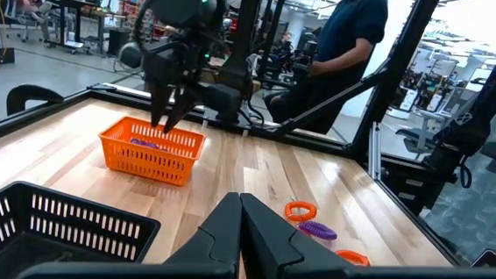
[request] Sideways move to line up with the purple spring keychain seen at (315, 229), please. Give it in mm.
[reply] Right 127mm
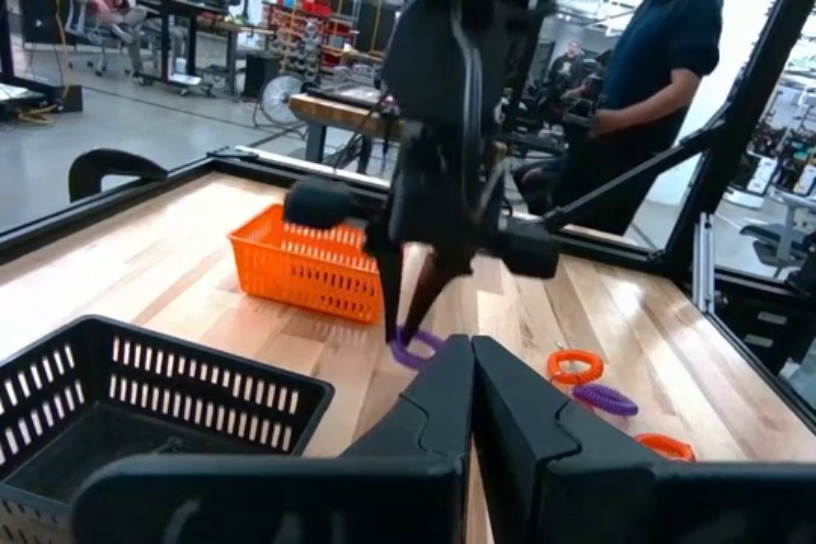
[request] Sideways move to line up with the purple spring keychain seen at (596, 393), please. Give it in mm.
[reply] Right 124mm
